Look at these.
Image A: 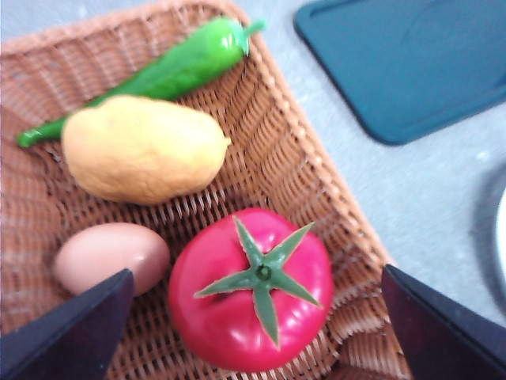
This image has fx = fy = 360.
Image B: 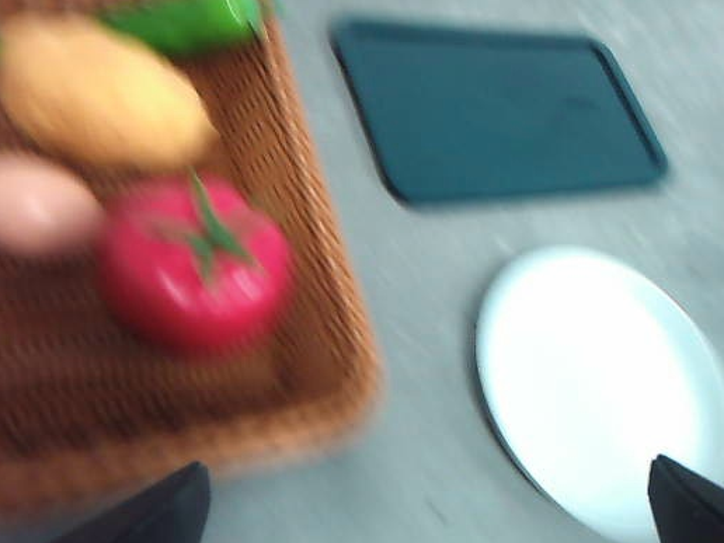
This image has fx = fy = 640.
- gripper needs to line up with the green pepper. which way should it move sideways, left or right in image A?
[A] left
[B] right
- [A] left
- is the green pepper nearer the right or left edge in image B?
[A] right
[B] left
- [B] left
